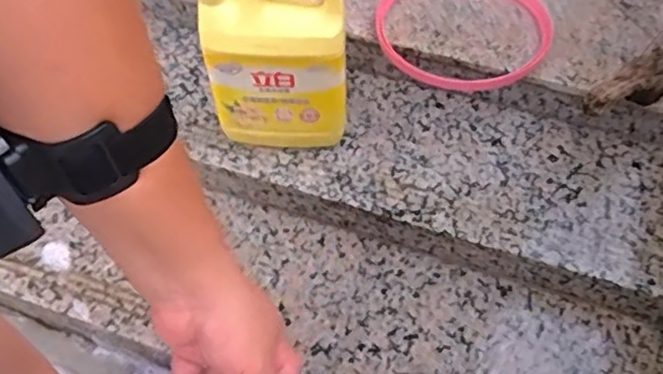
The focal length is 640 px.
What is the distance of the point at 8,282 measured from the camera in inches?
34.16

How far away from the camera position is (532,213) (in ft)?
2.688

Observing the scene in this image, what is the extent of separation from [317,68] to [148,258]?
46.6 cm

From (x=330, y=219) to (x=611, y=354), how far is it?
1.313ft

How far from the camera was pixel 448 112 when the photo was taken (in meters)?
0.925

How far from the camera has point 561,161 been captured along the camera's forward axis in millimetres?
865

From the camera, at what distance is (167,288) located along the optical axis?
36.5cm

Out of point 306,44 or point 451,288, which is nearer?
point 306,44

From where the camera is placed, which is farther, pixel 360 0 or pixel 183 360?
pixel 360 0

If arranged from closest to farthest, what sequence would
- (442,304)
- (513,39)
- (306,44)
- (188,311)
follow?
(188,311) < (306,44) < (442,304) < (513,39)

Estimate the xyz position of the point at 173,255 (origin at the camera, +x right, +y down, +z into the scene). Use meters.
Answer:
(-0.086, 0.037, 0.350)

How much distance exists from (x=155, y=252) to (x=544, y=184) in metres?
0.627

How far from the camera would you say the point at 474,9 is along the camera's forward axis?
3.104 feet

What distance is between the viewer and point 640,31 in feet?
2.887

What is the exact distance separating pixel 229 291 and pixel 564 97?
25.64 inches

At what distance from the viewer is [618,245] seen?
2.563 ft

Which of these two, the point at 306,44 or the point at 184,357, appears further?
the point at 306,44

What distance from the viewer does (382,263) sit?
0.861 meters

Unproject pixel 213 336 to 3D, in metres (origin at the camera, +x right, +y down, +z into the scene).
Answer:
(-0.068, 0.087, 0.370)

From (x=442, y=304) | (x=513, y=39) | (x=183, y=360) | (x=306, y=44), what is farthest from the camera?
(x=513, y=39)

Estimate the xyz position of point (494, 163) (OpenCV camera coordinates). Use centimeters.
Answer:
(22.4, -3.2, 86.7)

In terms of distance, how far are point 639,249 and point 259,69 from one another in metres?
0.516
